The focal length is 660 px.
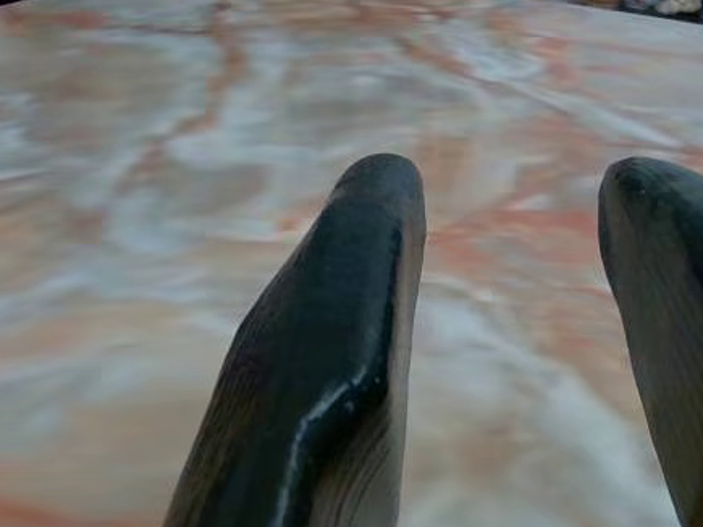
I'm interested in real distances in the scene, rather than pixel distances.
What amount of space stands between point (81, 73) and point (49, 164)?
0.145m

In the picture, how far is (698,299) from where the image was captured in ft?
0.208

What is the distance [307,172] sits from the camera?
0.365 meters

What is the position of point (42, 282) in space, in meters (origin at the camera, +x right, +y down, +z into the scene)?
(-0.126, 0.007, 0.282)

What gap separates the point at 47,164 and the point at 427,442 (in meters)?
0.267

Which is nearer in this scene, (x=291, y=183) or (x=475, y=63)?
(x=291, y=183)

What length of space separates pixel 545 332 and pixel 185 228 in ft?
0.562

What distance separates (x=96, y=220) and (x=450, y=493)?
0.212 meters

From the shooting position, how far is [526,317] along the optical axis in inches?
10.40

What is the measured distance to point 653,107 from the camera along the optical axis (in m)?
0.466

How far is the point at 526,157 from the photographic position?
388 millimetres

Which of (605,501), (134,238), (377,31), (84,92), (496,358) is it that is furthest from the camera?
(377,31)

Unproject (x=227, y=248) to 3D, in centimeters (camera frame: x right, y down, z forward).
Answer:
(-5.6, -0.8, 30.3)

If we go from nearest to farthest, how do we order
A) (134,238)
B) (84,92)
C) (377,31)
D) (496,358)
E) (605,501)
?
(605,501)
(496,358)
(134,238)
(84,92)
(377,31)

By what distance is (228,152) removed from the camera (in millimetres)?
381

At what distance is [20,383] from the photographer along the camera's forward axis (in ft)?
0.775

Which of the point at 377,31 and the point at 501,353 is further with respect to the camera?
the point at 377,31

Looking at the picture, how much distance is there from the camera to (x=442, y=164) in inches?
14.82

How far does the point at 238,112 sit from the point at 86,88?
0.113m

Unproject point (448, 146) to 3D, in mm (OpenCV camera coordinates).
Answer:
(60, -73, 398)

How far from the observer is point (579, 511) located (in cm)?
19.3

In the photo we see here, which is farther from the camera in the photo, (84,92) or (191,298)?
(84,92)

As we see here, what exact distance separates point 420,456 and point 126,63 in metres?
0.407
